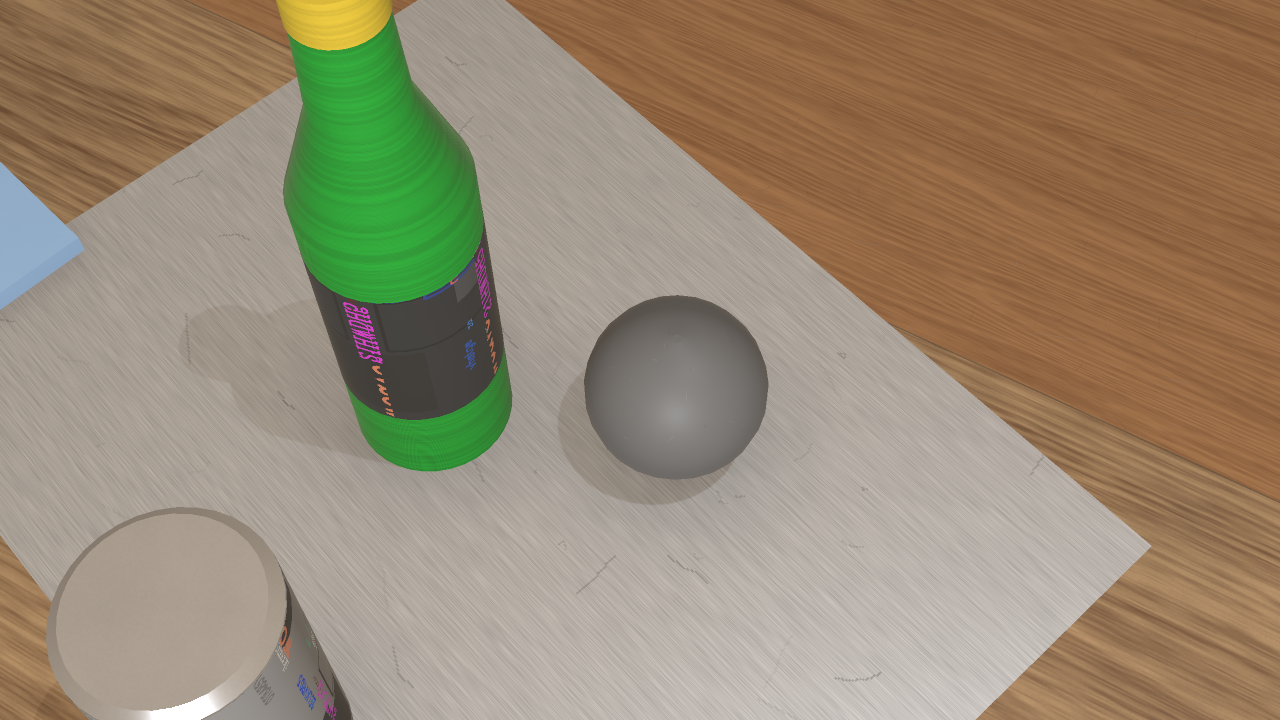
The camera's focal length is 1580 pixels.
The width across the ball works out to 6.4 centimetres.
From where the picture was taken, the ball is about 53.7 centimetres away.
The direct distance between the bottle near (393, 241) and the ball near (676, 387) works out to 11.8 centimetres.
